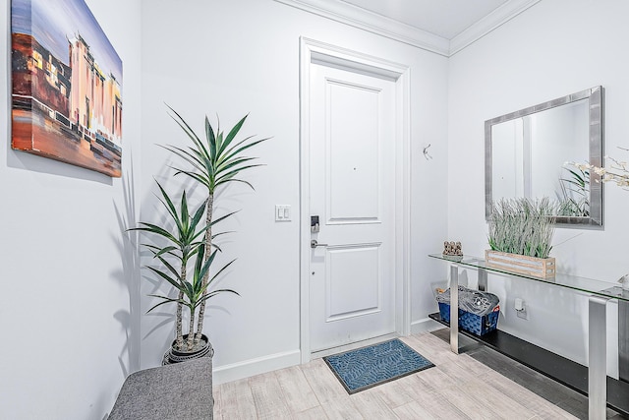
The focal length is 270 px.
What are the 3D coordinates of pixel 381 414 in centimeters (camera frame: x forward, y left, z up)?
(152, -38, -114)

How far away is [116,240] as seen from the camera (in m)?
1.20

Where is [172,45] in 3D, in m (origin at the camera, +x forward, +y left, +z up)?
(1.66, 0.87, 1.01)

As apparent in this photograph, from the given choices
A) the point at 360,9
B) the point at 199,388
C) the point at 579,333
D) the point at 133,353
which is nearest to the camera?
the point at 199,388

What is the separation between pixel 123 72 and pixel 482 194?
2.64 meters

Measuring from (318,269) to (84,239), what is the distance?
1.55 metres

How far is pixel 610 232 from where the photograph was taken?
5.24 feet

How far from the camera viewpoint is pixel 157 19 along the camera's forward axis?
1629 mm

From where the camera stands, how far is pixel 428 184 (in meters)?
2.53

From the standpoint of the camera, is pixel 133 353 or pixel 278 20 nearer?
pixel 133 353

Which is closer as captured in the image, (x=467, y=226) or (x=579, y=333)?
(x=579, y=333)

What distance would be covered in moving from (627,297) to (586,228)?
22.5 inches

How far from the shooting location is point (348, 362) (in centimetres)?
201

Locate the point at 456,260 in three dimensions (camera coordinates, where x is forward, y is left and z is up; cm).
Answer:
(212, -111, -39)

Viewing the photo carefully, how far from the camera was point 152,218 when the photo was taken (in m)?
1.62

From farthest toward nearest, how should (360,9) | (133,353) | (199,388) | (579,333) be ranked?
(360,9), (579,333), (133,353), (199,388)

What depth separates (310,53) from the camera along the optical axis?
2.04 meters

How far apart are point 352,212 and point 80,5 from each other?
1.91 meters

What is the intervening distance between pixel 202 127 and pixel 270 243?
2.91 ft

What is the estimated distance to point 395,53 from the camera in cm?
237

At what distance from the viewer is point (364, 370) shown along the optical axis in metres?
1.91

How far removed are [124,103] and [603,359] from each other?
2657 millimetres

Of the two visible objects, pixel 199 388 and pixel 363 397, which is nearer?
pixel 199 388
